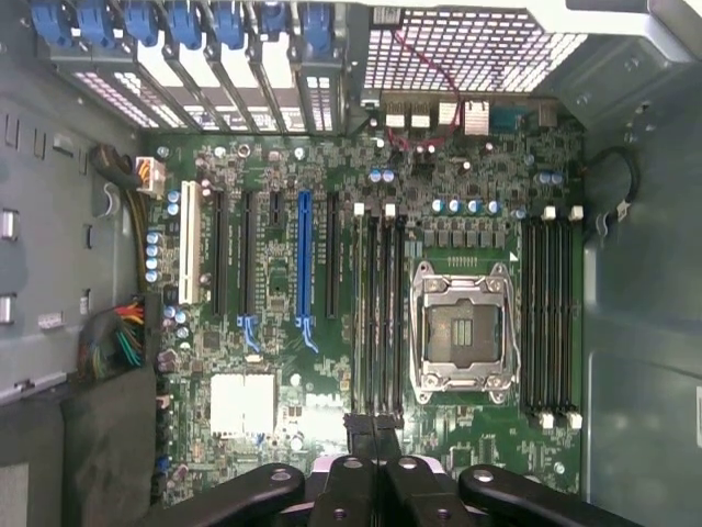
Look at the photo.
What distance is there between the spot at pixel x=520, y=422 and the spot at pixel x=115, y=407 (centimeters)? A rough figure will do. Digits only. 28
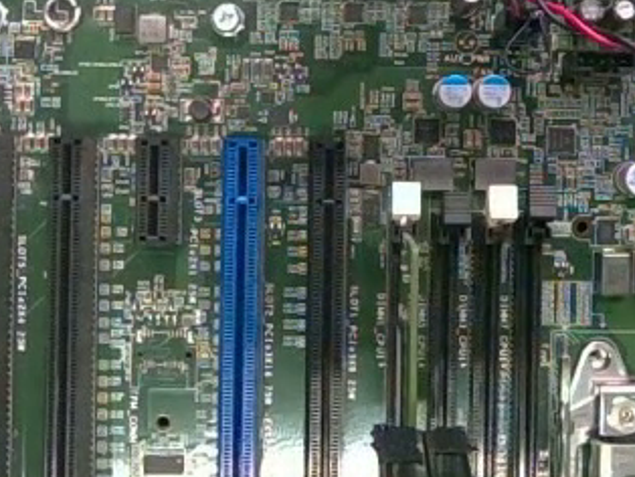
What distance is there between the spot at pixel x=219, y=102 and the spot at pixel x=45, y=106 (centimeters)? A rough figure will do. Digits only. 4
